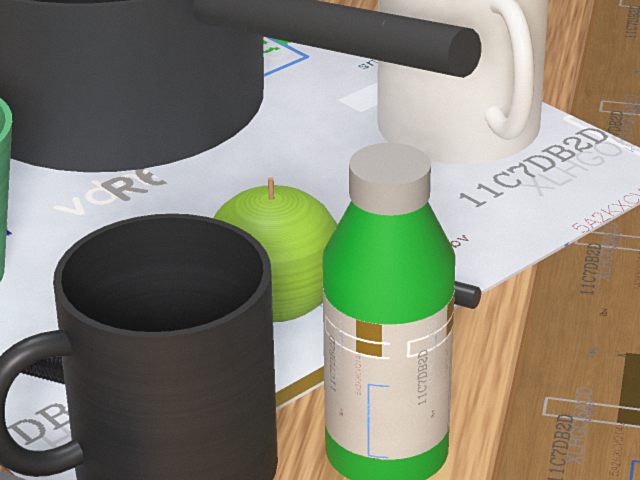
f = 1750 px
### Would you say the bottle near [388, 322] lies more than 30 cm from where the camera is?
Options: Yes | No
Yes

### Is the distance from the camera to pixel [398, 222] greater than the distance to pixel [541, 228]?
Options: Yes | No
No

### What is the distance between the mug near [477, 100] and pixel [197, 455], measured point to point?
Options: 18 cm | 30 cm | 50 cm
30 cm

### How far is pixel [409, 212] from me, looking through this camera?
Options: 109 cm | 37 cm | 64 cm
64 cm

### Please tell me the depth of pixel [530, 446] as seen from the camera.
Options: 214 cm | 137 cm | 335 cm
214 cm

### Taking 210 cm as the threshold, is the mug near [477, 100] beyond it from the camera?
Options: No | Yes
No

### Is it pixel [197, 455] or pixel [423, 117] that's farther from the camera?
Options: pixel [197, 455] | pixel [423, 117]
pixel [423, 117]

